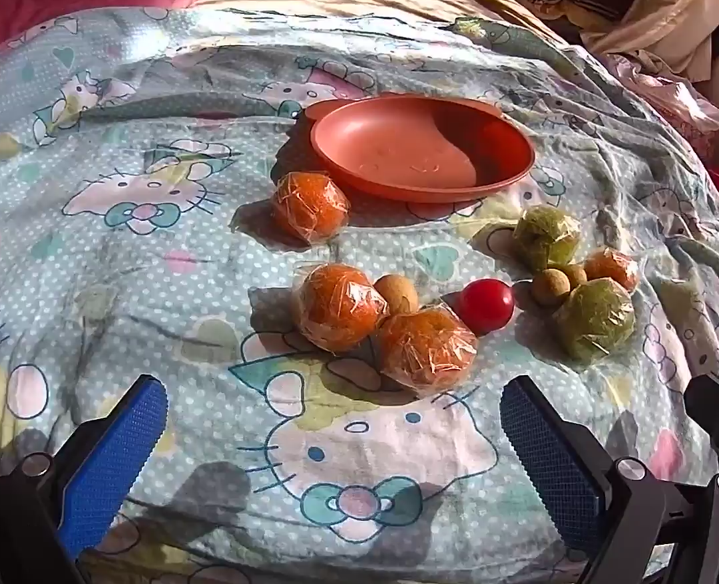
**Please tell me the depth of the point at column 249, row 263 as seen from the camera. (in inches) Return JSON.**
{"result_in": 8.4}

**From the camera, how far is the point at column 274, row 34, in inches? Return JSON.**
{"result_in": 16.7}

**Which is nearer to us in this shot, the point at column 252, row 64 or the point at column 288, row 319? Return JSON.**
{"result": "point at column 288, row 319"}

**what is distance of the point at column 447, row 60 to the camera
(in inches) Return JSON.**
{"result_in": 16.8}

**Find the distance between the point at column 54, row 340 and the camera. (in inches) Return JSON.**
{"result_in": 6.8}

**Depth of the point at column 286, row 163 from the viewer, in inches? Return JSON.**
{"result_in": 10.5}

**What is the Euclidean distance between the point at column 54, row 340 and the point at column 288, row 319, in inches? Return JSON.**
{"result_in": 5.1}

